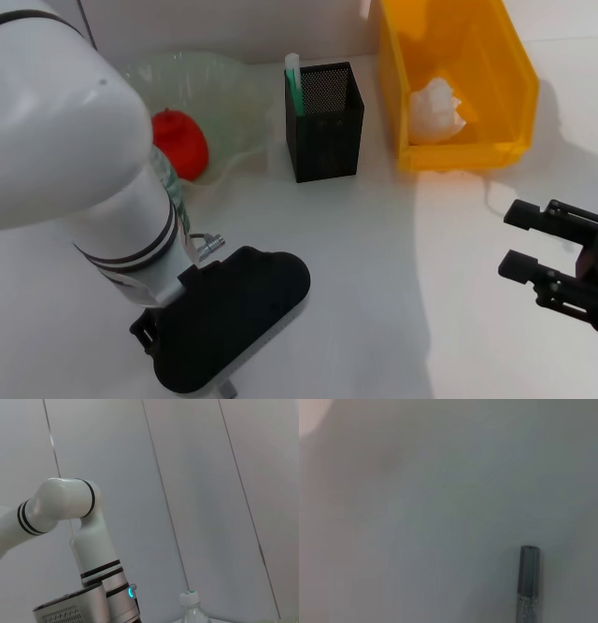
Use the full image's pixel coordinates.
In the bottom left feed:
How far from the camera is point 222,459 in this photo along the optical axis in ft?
2.500

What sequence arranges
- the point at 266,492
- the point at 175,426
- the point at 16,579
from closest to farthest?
the point at 266,492 → the point at 16,579 → the point at 175,426

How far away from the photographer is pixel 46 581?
84.1 centimetres

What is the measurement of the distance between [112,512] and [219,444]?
42.1cm

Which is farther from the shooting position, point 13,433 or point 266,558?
point 13,433

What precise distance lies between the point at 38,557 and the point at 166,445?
0.564 m

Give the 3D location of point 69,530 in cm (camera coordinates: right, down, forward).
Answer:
(-26.3, 6.1, 89.5)

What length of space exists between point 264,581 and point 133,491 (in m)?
0.530

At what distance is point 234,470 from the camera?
0.726 metres

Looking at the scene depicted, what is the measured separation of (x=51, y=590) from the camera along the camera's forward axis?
2.763 ft

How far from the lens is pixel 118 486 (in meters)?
0.998

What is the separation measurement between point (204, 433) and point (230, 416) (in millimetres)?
111

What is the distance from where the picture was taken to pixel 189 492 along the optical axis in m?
0.926

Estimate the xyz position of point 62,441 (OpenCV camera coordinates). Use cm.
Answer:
(-30.0, -23.4, 94.5)

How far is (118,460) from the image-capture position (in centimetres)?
101.9

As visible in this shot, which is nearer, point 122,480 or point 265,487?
point 265,487

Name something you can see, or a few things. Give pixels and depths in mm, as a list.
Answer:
- bottle (191, 601): 464 mm

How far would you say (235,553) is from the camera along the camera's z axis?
2.539 ft
